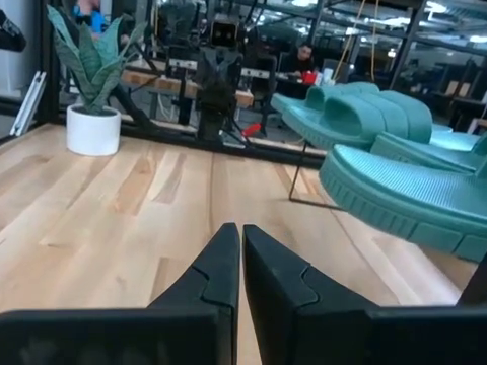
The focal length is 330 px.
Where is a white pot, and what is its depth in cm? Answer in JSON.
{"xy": [92, 130], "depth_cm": 58.8}
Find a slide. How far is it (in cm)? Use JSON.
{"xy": [444, 209], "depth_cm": 17.7}
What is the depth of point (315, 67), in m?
4.38
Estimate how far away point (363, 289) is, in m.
0.39
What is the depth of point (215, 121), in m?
0.74
